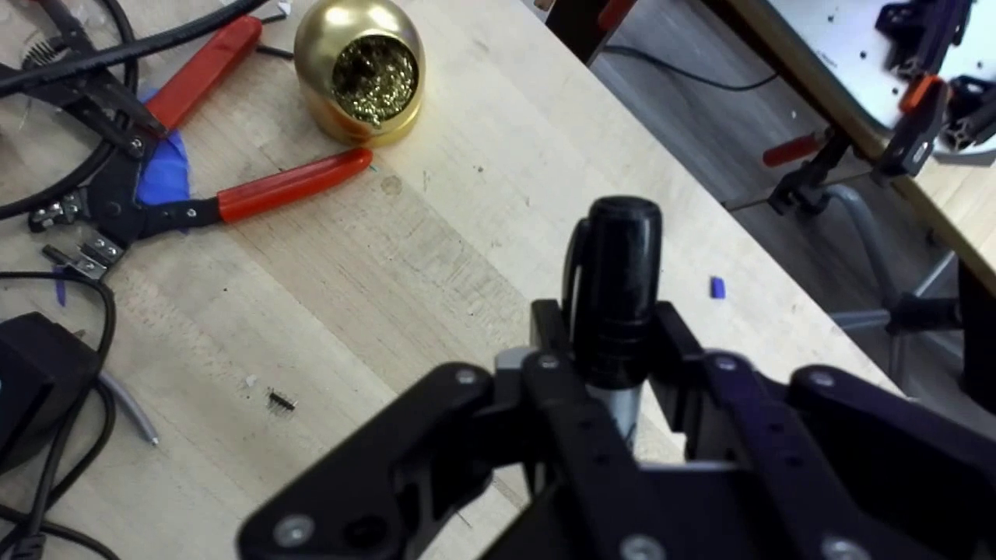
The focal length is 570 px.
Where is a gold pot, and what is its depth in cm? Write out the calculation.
Position in the image: (358, 45)
Edges: (297, 73), (423, 73)
Size in pixels = 423 - 297 = 126 px
Real size ≈ 6.2 cm
Depth = focal length · real size / size in pixels = 570 · 6.2 / 126 = 28.0 cm
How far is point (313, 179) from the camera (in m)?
0.318
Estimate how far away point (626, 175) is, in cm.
36.5
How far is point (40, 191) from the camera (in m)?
0.306
